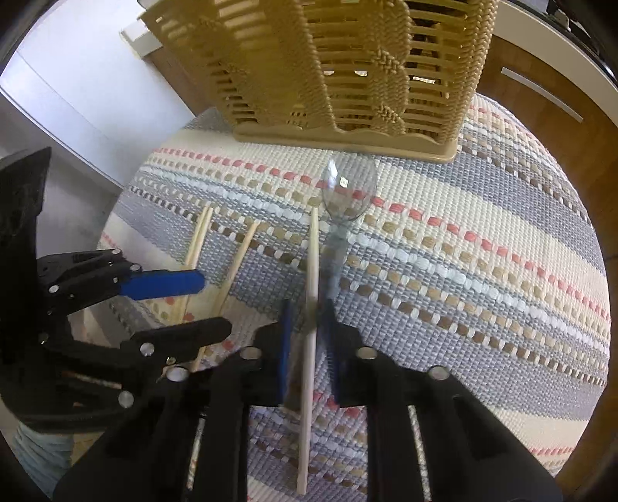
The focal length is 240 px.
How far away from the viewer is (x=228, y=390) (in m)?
0.06

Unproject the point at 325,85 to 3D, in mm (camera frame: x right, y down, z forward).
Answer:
(9, -91, 107)

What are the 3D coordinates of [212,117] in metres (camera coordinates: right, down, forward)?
(-0.108, -0.152, 0.222)

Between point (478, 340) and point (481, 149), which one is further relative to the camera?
point (481, 149)

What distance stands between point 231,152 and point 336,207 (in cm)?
11.5

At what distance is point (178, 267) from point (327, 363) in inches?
5.48

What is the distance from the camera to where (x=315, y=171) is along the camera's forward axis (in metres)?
0.17

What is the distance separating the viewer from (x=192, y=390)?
2.50 inches

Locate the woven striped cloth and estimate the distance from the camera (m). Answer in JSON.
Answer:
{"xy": [464, 251], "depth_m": 0.126}

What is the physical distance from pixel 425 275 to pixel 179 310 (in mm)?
179

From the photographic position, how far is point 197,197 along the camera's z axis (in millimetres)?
192

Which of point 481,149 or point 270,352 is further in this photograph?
point 481,149

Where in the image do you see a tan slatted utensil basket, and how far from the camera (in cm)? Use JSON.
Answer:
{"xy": [348, 70], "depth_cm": 9.2}

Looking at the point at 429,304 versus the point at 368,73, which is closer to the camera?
the point at 368,73

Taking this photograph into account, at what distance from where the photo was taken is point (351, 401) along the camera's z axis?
0.227ft

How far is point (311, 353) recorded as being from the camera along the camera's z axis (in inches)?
5.22

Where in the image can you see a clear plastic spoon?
(350, 189)

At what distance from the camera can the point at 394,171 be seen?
15.1 centimetres

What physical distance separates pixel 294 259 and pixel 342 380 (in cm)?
9.2

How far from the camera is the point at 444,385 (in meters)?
0.06
